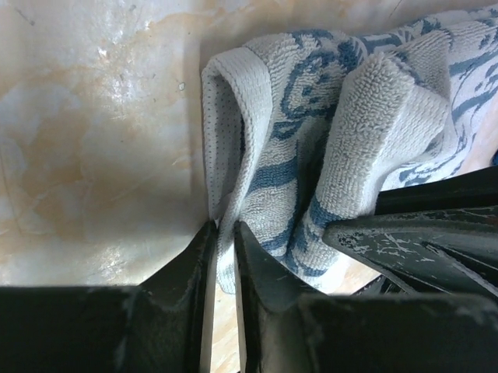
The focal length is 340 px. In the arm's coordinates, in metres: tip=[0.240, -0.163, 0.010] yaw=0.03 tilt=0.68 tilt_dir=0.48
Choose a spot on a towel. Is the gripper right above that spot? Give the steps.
Towel: pixel (343, 114)
Going straight down, the gripper lands at: (216, 222)
Error right in the picture ~ 0.028 m
Error up in the picture ~ 0.057 m
Picture right, in the arm's axes = (cos(yaw), sin(yaw)) = (cos(0.03), sin(0.03)) = (1.000, 0.030)
Picture up, in the arm's axes = (-sin(yaw), cos(yaw)) = (-0.030, 1.000)
Move = error right * picture right + error up * picture up = 0.028 * (1.000, 0.030) + 0.057 * (-0.030, 1.000) = (0.026, 0.058) m
Goal = tip + move = (0.240, -0.163) + (0.026, 0.058) = (0.266, -0.105) m
Length of the move = sqrt(0.026**2 + 0.058**2) = 0.064 m
Lined up (within 0.02 m)? 0.064 >= 0.02, so no
